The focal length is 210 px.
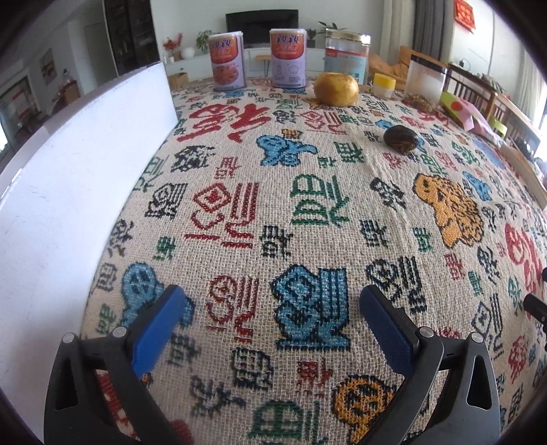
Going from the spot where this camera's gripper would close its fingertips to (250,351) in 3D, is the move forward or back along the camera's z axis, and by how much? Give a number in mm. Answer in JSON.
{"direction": "back", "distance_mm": 36}

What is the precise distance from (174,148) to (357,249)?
8.45 inches

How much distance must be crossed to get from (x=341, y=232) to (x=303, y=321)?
0.209ft

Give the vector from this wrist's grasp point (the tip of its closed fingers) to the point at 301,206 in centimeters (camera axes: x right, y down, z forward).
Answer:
(2.2, -4.9, 2.2)

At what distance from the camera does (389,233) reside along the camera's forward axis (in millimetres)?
133

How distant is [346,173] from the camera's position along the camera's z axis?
6.85 inches

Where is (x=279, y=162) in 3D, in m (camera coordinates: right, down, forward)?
(0.008, -0.058, 0.184)

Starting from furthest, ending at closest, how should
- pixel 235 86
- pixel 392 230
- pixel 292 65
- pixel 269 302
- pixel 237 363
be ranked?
pixel 235 86 > pixel 292 65 > pixel 392 230 > pixel 269 302 > pixel 237 363

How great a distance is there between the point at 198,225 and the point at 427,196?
19.8 centimetres

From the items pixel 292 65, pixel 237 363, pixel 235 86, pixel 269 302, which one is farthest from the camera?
pixel 235 86

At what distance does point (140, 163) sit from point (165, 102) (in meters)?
0.10

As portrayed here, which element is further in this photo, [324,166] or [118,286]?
[324,166]

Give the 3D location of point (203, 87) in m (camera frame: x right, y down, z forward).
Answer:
(-0.148, -0.306, 0.374)

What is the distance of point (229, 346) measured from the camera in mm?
96

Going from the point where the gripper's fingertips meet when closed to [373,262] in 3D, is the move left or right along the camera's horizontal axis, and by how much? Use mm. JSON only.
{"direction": "right", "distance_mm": 66}

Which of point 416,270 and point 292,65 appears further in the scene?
point 292,65

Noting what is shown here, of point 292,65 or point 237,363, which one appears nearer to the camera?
point 237,363

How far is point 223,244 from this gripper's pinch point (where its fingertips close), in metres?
0.04

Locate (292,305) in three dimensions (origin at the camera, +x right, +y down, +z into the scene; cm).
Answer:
(1.2, 4.3, 11.0)

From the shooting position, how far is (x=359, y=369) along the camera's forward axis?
8.4 centimetres

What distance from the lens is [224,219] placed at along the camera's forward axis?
5.81 inches

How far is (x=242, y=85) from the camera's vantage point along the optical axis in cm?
33.7

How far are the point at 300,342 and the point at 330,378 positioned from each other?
0.03 m

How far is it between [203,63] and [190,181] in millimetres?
2789

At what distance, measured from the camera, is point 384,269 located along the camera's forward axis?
118 mm

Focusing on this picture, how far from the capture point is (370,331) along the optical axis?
97 millimetres

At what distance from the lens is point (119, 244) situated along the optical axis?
0.14 m
